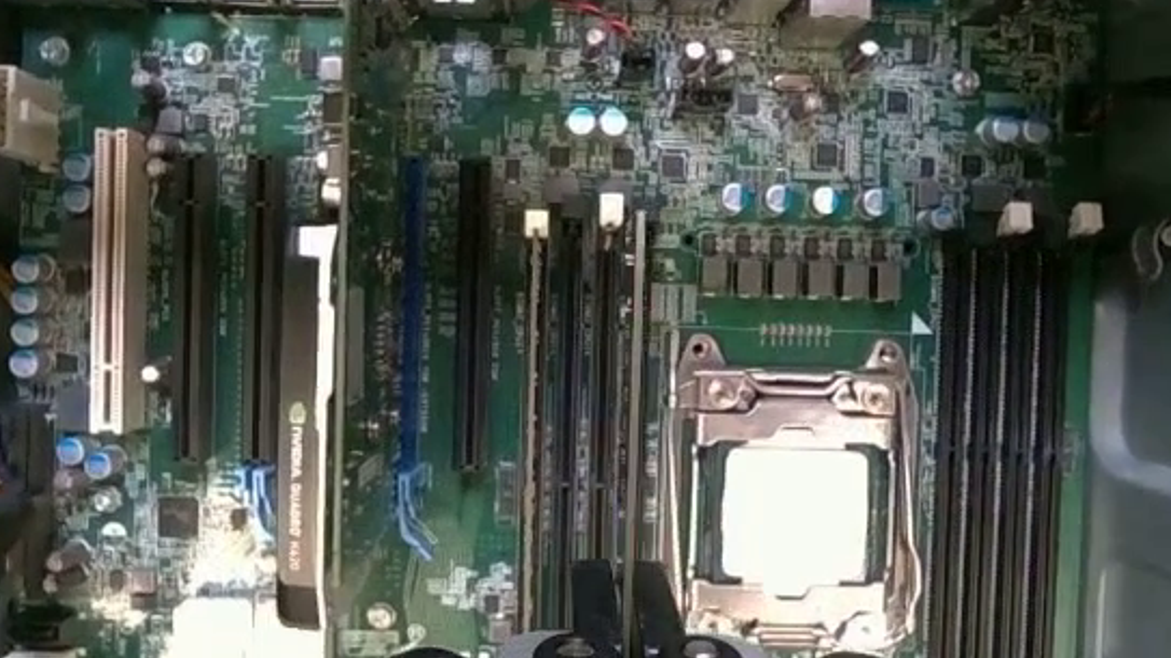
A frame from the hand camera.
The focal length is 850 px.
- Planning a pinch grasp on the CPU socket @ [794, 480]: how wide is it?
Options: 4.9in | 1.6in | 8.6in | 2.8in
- 2.8in
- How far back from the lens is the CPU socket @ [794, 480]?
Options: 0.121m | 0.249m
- 0.249m
